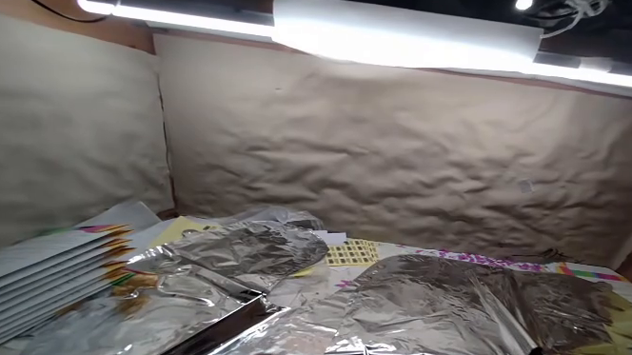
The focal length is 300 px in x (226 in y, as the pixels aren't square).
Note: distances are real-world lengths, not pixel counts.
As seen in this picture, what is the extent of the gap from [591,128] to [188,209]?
1.009 m

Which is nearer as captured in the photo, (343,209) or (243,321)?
(243,321)

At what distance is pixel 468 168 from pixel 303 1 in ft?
1.570

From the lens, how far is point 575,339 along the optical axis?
1.245 ft

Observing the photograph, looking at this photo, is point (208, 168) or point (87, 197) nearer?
point (87, 197)

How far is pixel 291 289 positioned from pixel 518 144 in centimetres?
60.5

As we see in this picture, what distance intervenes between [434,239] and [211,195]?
0.599 metres

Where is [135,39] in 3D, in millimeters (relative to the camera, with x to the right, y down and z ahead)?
(-315, -329, 707)

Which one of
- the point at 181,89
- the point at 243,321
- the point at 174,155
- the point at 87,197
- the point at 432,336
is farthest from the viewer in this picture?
the point at 174,155

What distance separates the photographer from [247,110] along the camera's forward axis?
0.755 m

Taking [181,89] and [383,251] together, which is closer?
[383,251]

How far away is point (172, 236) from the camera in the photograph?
2.463 ft

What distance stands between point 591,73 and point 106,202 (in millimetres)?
904

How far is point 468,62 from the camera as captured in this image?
1.423 ft

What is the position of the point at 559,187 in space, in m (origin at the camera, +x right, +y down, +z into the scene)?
(0.557, 0.022, 0.580)

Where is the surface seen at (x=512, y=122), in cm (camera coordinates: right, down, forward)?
(40.1, -15.7, 56.3)

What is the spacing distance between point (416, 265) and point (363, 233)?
0.185 m

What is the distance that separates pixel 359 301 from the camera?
506mm

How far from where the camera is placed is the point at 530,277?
0.586m

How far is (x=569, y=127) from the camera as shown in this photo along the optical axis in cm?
53.0

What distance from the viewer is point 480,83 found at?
1.840 ft

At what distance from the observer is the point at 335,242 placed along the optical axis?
0.755 metres

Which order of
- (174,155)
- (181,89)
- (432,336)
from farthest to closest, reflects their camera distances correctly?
(174,155), (181,89), (432,336)
